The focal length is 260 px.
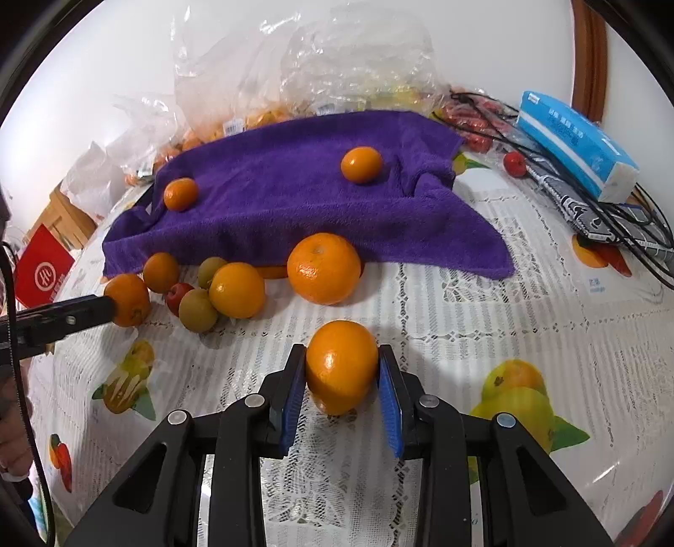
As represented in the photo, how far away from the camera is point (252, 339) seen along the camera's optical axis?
0.144 metres

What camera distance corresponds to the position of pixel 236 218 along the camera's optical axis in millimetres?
155

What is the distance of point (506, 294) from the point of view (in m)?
0.133

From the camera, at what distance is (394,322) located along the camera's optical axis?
137 millimetres

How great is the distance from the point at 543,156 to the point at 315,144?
0.885 ft

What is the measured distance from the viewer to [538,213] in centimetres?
16.5

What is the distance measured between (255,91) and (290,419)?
402 mm

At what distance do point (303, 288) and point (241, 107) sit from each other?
0.354 m

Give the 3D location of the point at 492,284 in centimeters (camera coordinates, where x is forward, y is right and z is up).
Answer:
(14.0, 9.1, 0.1)

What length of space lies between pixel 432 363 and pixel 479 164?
20.7cm

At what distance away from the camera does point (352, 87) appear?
0.809 ft

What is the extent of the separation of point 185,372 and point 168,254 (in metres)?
0.097

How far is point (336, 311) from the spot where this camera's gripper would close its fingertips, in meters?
0.029

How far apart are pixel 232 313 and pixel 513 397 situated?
0.157 meters

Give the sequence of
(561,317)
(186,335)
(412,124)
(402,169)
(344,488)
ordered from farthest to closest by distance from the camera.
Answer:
(412,124) → (402,169) → (186,335) → (561,317) → (344,488)

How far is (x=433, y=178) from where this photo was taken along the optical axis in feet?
0.489

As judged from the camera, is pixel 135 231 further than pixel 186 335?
Yes

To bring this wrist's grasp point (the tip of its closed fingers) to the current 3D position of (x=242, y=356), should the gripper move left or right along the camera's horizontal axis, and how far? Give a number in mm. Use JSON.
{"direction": "left", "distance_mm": 57}

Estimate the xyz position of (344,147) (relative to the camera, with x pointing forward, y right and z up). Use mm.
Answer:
(266, 3, 159)

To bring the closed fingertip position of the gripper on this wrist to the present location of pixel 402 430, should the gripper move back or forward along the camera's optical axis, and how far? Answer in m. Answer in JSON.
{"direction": "back", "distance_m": 0.063}

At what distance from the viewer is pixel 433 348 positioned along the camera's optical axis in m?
0.124

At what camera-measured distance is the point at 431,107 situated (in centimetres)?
23.4

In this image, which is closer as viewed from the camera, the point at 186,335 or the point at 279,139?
the point at 186,335

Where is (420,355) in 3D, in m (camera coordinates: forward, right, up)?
(0.123, 0.039, -0.034)

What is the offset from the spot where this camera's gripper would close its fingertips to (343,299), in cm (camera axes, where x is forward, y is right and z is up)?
(1.1, 0.0, 2.9)

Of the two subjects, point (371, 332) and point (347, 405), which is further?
point (371, 332)

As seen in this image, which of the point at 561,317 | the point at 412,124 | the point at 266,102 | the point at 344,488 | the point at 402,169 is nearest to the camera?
the point at 344,488
